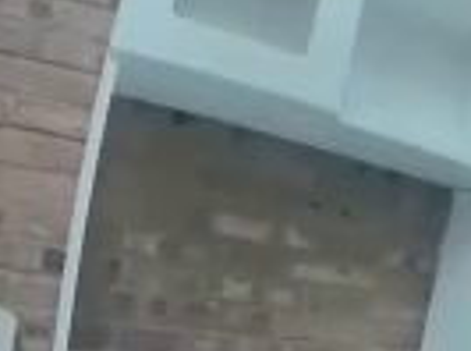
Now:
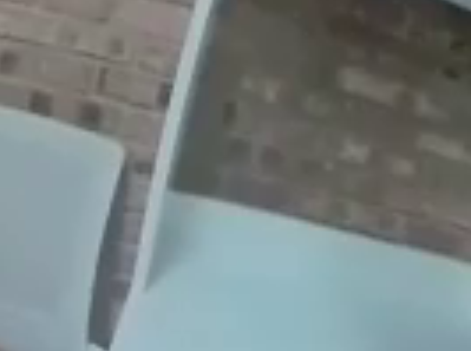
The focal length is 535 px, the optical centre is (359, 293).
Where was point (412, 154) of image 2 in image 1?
[290, 284]
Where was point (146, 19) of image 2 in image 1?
[25, 189]
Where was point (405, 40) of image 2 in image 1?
[269, 183]
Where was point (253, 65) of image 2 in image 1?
[132, 223]
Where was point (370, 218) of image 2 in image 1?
[258, 349]
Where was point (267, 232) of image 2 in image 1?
out of view
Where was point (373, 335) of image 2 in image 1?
out of view
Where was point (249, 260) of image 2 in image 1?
out of view
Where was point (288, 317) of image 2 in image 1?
out of view
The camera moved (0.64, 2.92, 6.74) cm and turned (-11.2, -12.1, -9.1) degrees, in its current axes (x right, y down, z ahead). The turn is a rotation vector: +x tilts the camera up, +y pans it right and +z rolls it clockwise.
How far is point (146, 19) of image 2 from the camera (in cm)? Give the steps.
Match in image 1: (25, 189)
Lens distortion: too large to triangulate
Estimated depth ~ 74.9 cm
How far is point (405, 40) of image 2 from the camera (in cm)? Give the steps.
Match in image 1: (269, 183)
Lens distortion: too large to triangulate
Estimated depth ~ 86.1 cm
